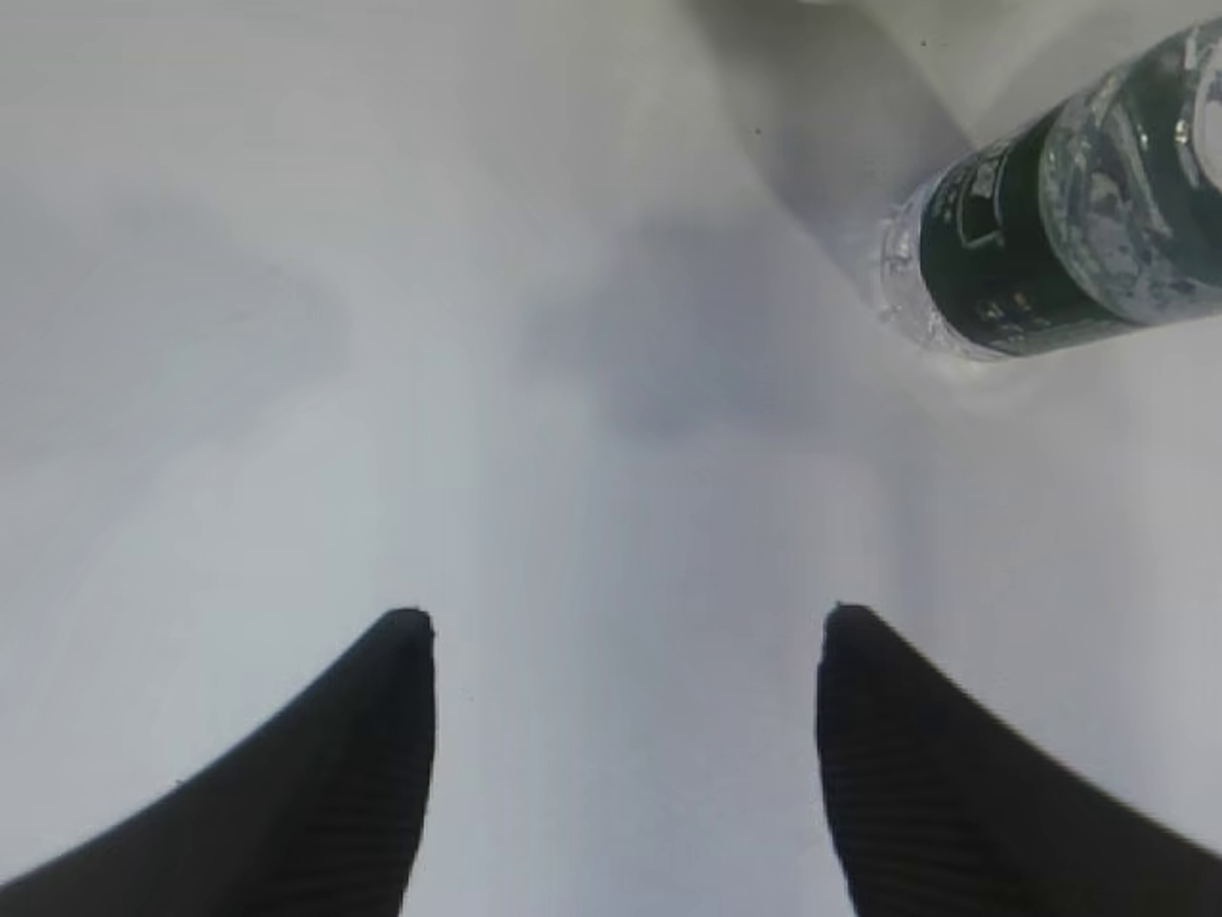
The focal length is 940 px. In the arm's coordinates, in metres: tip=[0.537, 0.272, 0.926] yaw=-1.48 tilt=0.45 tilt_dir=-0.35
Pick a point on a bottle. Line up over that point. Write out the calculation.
Bottle: pixel (1072, 234)
Going straight down, the gripper lands at: (520, 560)
Gap right in the picture ≈ 0.103 m
Gap up in the picture ≈ 0.075 m
Picture right, in the arm's axes = (cos(yaw), sin(yaw)) = (cos(-1.48), sin(-1.48)) = (0.091, -0.996)
Picture up, in the arm's axes = (-sin(yaw), cos(yaw)) = (0.996, 0.091)
Move = gap right × picture right + gap up × picture up = 0.103 × (0.091, -0.996) + 0.075 × (0.996, 0.091) = (0.084, -0.096) m
Goal = tip + move = (0.537, 0.272) + (0.084, -0.096) = (0.621, 0.176) m
Distance to move = √(0.084² + (-0.096)²) = 0.128 m
Lined up before moving (within 0.02 m)? 0.128 ≥ 0.02, so no
